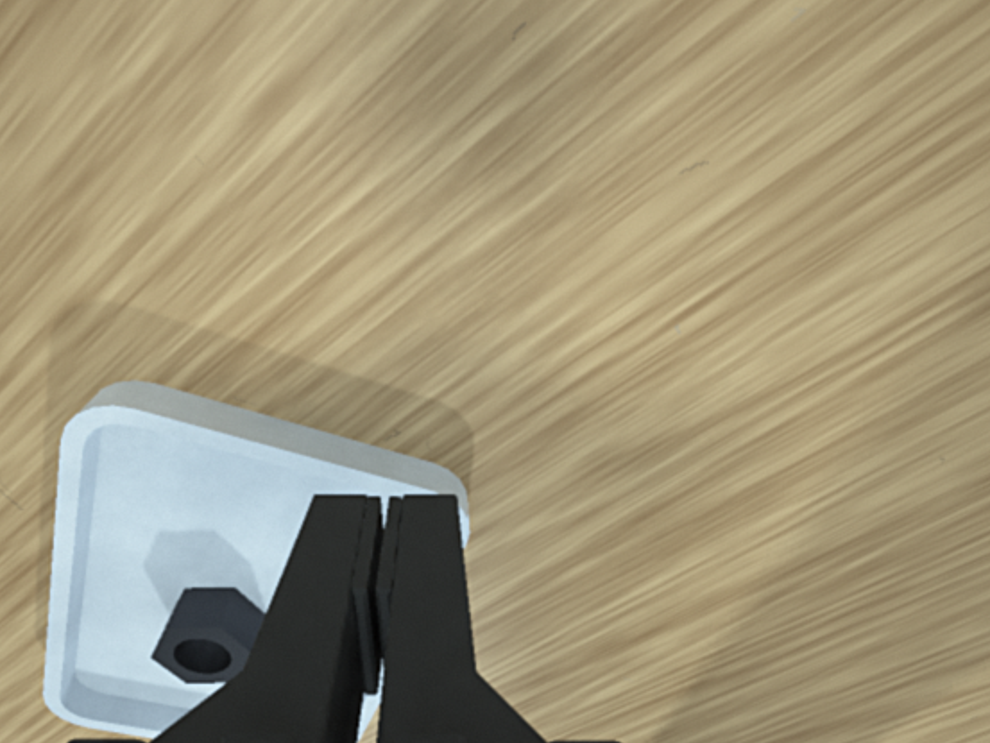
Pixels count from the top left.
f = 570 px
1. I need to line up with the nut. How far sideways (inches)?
left by 2.9 inches
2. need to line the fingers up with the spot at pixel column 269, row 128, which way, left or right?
left
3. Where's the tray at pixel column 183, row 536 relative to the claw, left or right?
left
